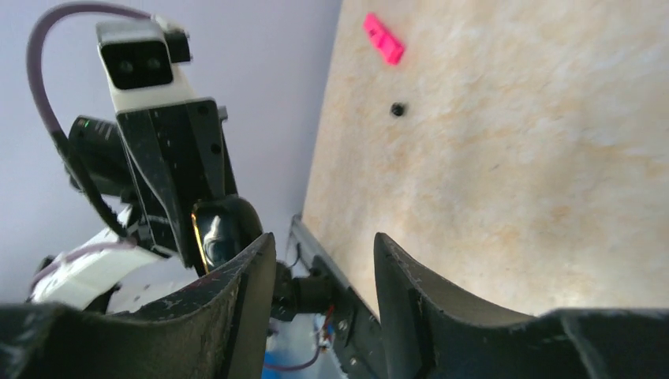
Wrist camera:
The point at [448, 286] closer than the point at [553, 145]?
Yes
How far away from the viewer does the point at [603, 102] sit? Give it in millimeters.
227 millimeters
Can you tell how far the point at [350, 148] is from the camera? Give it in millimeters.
599 millimeters
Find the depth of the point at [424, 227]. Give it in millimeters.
390 millimeters
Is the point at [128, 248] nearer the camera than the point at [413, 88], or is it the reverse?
The point at [128, 248]
